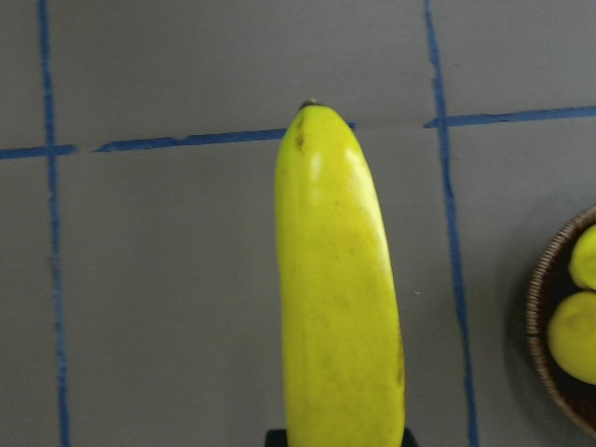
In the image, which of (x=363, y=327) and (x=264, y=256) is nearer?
(x=363, y=327)

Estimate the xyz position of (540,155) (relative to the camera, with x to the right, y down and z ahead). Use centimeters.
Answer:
(24.1, -6.7, 43.0)

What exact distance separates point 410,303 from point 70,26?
1.468 ft

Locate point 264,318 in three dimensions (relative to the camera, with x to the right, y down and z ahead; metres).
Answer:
(-0.035, 0.096, 0.425)

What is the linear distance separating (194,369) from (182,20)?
35.4 cm

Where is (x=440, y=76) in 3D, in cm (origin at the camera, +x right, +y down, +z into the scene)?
(14.4, -14.7, 43.6)

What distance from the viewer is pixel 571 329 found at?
36.5 cm

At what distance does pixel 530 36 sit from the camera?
1.435 feet

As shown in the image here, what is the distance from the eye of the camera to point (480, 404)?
417mm

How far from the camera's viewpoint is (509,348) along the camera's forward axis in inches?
16.53

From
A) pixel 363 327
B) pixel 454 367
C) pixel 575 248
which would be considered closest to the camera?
pixel 363 327

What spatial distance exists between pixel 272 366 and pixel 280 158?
32.1 centimetres

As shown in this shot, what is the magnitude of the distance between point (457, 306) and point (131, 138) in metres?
0.367

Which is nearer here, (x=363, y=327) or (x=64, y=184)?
(x=363, y=327)

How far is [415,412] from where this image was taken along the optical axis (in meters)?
0.418

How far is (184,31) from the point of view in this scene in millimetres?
443

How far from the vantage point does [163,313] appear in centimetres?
42.6

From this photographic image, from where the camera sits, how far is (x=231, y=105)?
438 millimetres

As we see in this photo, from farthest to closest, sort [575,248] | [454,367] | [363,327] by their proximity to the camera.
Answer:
[454,367]
[575,248]
[363,327]

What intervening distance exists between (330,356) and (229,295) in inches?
12.39

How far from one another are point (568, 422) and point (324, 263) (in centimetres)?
42.4

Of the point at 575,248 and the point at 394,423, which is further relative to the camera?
the point at 575,248

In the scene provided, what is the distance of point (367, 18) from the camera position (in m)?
0.441
